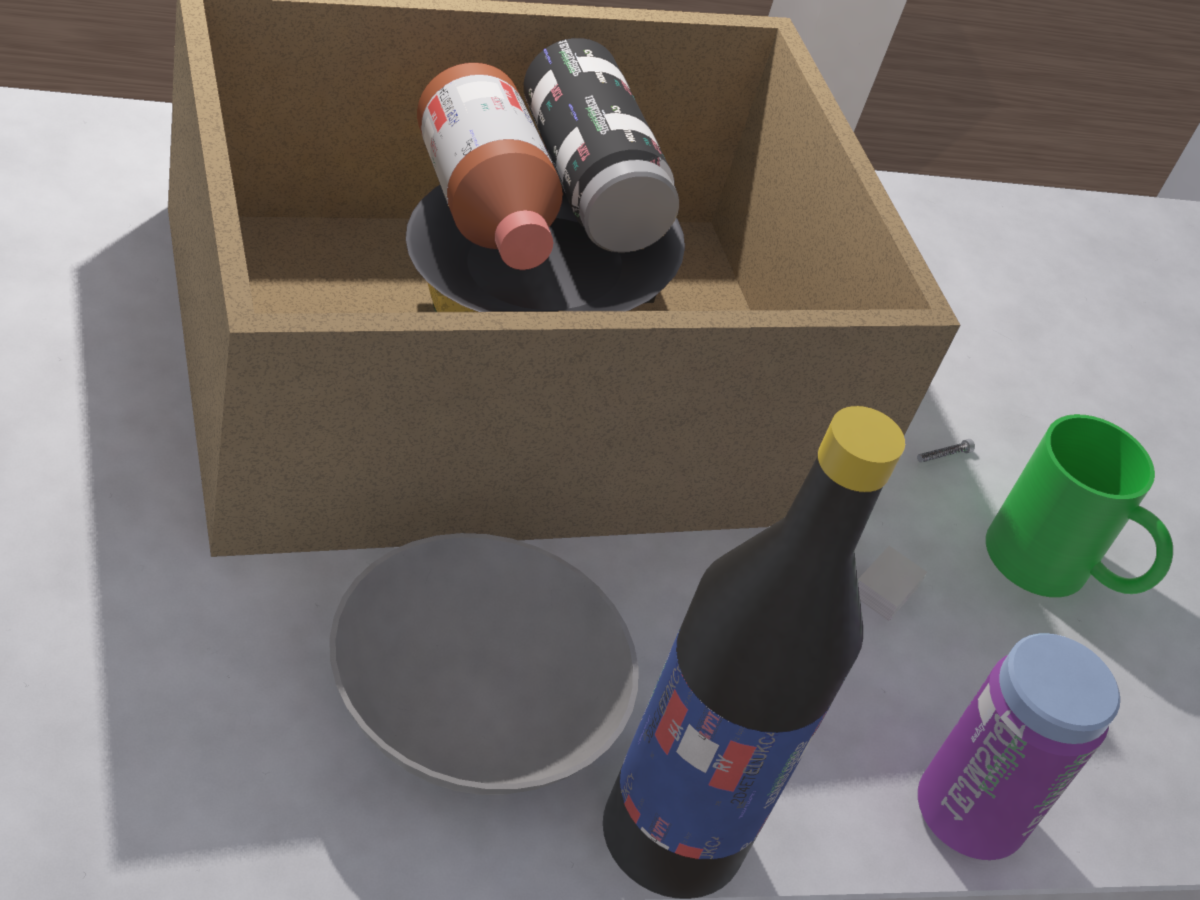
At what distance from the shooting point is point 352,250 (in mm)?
1104

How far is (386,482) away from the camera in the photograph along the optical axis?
0.898 m

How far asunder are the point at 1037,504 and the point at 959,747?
0.203 meters

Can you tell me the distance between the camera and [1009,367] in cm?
118.0

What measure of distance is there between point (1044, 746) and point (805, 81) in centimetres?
46.7

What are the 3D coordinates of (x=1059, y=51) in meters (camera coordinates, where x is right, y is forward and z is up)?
(0.895, 3.216, 0.776)

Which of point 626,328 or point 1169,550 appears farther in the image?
point 1169,550

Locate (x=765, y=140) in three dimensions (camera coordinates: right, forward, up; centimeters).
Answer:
(11.2, 112.1, 21.0)

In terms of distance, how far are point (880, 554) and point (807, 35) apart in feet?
4.530

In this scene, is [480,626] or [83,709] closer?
[83,709]

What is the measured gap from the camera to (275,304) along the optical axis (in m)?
1.052

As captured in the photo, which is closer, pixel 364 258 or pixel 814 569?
pixel 814 569

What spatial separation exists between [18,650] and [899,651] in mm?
491

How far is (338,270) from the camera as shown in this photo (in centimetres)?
108.7

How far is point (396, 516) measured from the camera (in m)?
0.922

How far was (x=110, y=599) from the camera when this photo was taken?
2.869 feet

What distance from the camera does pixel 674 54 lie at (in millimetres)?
1092

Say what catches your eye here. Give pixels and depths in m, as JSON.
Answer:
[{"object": "mug", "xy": [1073, 517], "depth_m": 0.981}]
